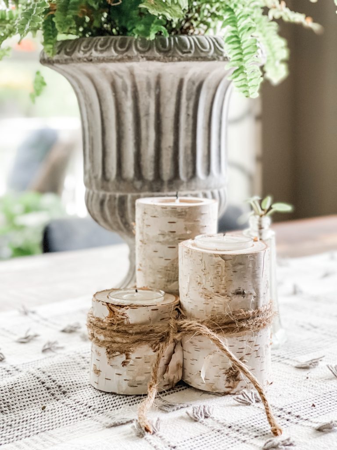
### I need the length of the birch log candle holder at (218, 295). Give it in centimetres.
11.3 cm

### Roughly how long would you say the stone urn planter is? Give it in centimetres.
21.7 cm

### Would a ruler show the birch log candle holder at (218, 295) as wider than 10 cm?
No

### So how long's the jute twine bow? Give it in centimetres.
12.7 cm

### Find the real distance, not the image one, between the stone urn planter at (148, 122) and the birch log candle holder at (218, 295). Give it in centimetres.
21.9 cm

